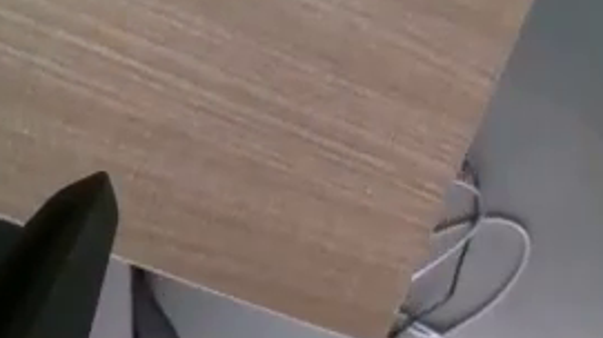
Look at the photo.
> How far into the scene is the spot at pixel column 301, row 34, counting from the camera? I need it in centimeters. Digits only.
29.5
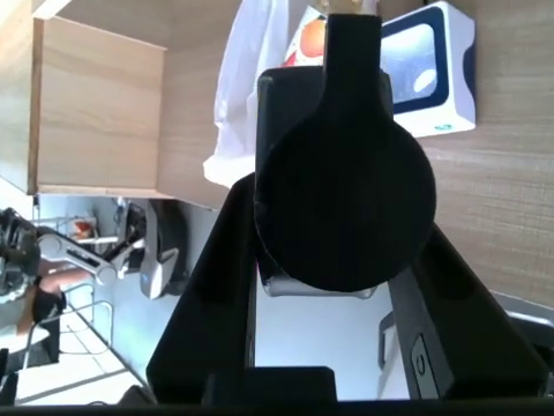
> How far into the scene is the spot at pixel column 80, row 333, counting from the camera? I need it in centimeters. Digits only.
332.9
